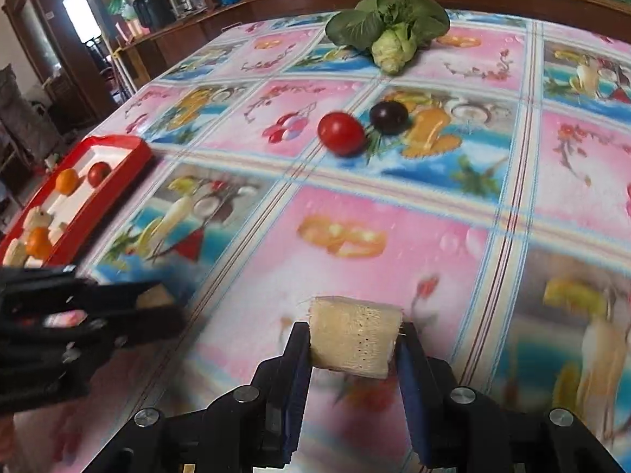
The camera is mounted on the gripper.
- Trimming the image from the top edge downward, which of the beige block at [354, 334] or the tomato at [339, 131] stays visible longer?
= the beige block
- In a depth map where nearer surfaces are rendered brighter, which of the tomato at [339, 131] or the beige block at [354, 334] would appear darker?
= the tomato
